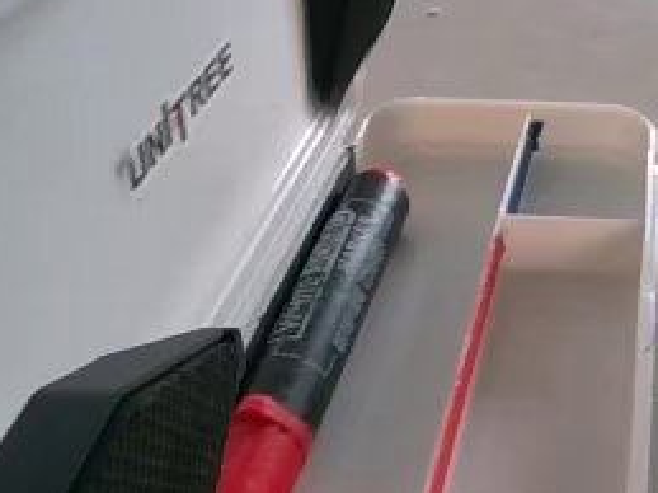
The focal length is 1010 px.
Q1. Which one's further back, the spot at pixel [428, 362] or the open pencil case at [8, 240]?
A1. The spot at pixel [428, 362].

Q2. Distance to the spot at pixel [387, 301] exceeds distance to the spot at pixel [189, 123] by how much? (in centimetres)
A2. 3.3 cm.

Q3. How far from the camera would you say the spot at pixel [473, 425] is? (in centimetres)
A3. 20.7 cm.

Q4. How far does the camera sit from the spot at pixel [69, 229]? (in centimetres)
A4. 17.8 cm.

